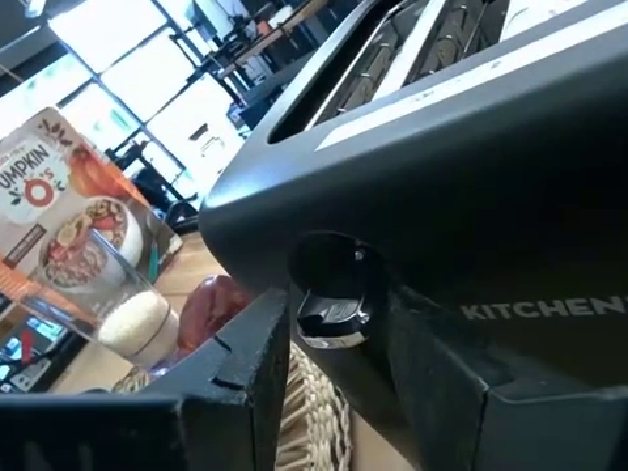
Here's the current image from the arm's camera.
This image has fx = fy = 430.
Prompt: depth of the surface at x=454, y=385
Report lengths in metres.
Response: 0.069 metres

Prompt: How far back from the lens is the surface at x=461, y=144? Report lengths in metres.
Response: 0.073 metres

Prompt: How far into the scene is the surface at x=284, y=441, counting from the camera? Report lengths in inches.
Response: 9.3 inches

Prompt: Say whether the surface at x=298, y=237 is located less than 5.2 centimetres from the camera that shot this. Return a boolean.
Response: false

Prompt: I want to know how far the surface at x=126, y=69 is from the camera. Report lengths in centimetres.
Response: 358.5 centimetres

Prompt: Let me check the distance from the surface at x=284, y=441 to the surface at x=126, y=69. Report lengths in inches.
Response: 158.6 inches

